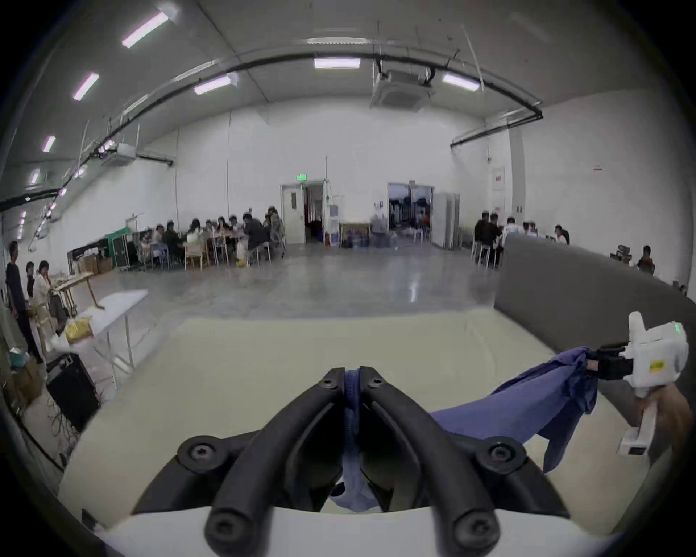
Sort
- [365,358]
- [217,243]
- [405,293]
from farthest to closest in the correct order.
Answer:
[217,243]
[405,293]
[365,358]

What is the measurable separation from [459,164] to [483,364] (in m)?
7.820

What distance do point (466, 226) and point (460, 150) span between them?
9.475ft

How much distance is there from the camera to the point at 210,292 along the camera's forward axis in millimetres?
2726

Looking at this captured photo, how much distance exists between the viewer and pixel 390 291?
2864mm

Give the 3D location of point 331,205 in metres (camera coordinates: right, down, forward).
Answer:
(-0.524, -2.289, 6.171)

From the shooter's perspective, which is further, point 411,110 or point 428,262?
point 428,262

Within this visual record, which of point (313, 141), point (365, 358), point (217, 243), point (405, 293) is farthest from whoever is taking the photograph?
point (313, 141)

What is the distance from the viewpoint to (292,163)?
580.4 centimetres

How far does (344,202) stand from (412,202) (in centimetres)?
240.4

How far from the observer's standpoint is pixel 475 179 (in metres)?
6.199

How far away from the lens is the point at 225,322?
1.012m

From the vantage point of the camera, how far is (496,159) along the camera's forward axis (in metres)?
5.493

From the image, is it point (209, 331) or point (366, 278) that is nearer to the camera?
point (209, 331)

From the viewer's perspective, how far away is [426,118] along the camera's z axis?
17.895ft

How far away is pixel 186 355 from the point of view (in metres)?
0.707

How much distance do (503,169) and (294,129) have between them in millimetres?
7316

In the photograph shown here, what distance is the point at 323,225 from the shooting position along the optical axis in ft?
21.079

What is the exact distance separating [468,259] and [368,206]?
3471 millimetres

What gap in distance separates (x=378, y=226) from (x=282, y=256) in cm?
297.3

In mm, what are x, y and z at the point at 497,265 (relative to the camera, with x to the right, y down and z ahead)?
(3647, -337, 4179)

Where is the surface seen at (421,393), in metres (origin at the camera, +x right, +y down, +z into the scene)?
(0.239, 0.374, 0.583)

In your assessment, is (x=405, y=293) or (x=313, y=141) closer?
(x=405, y=293)
